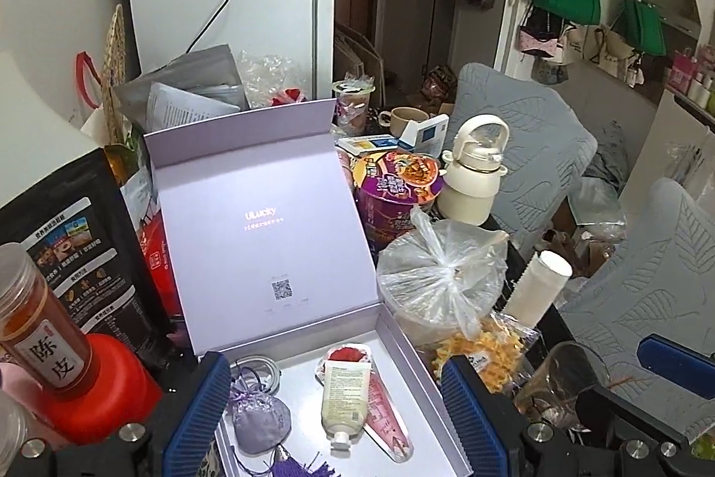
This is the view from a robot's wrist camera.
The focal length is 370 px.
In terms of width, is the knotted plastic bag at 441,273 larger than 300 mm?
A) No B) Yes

A)

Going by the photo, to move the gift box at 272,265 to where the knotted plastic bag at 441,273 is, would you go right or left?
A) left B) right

B)

